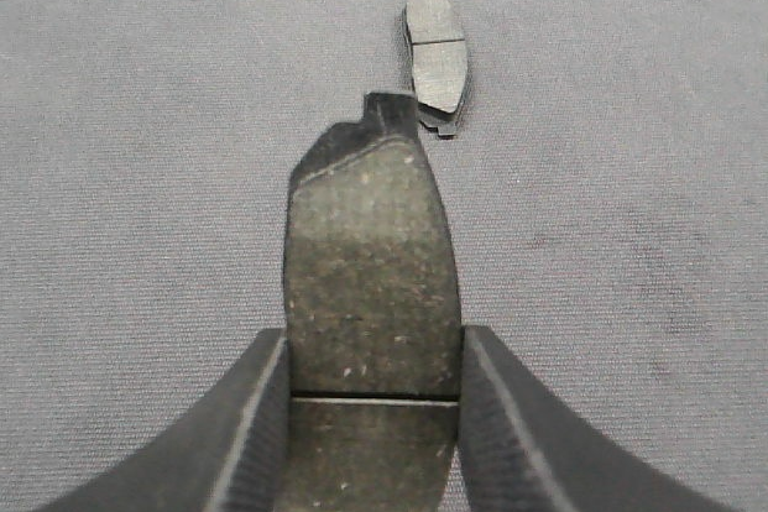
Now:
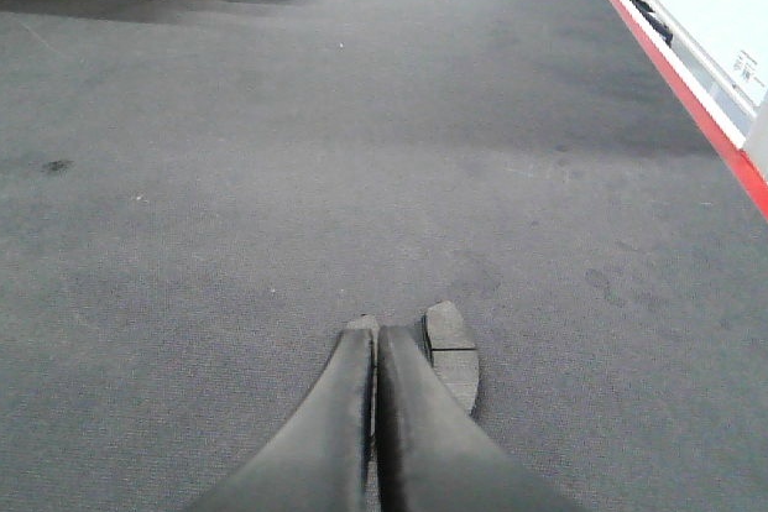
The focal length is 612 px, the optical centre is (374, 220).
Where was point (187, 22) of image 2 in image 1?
out of view
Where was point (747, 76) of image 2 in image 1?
out of view
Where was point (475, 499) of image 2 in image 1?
on the gripper
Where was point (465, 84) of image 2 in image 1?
out of view
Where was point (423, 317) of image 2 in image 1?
[404, 8]
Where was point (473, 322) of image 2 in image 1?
[464, 9]
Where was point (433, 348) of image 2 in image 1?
[414, 42]
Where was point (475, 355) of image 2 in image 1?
[464, 46]
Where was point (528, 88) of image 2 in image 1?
out of view
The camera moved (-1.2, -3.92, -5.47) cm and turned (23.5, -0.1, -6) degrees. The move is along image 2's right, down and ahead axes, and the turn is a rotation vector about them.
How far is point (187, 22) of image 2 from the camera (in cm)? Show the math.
Same point in image 1: out of view, so can't triangulate
Depth by eye: about 91.5 cm
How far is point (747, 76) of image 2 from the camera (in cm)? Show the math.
Same point in image 1: out of view, so can't triangulate
Depth by eye: about 74.9 cm
